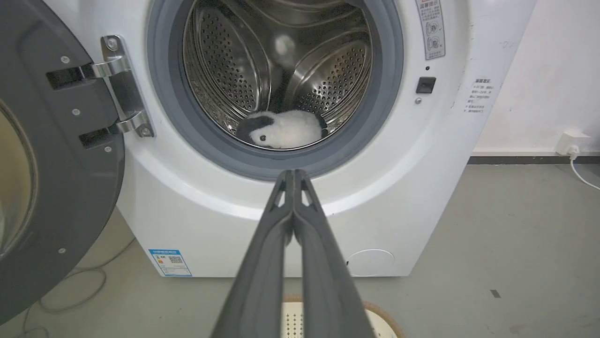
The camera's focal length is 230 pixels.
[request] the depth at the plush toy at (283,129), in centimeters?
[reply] Around 52.2 cm.
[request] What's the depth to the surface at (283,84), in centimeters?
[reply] 68.9 cm, roughly.
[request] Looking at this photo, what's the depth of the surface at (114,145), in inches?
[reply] The surface at (114,145) sits about 11.7 in away.
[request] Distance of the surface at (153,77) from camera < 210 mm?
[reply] No.
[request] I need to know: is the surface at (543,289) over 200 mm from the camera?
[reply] Yes.
